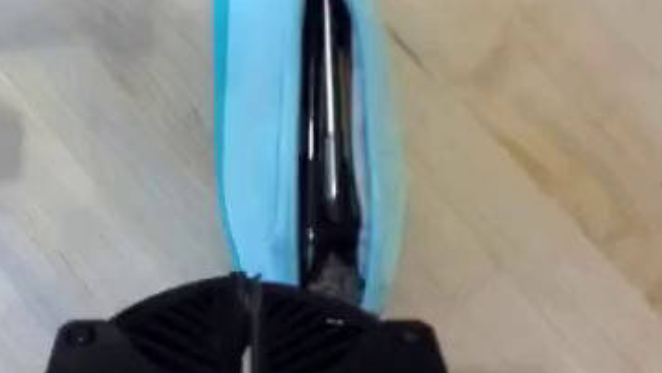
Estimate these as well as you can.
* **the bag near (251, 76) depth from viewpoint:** 0.32 m
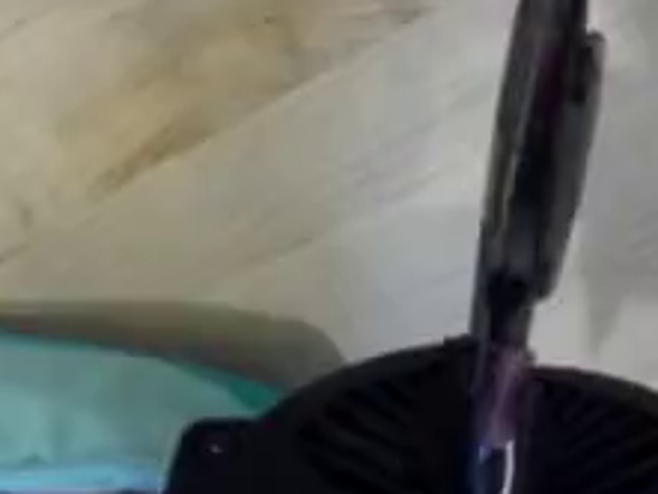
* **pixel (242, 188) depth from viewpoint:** 0.37 m
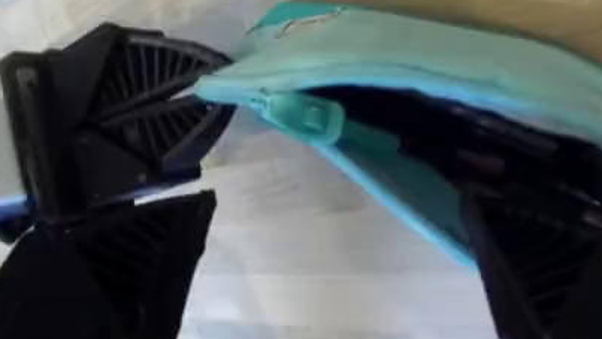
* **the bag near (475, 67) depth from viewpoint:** 0.20 m
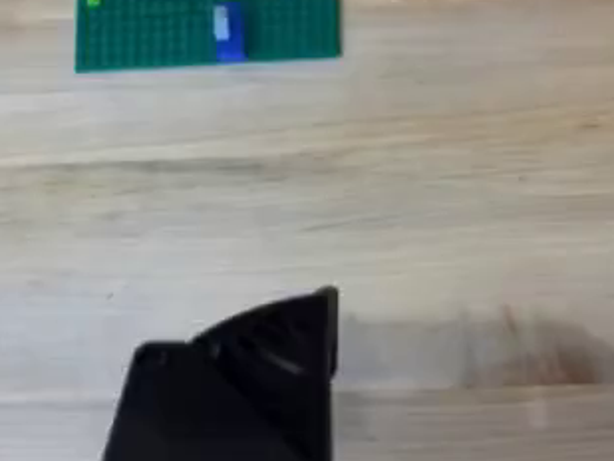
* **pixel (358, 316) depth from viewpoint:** 0.40 m
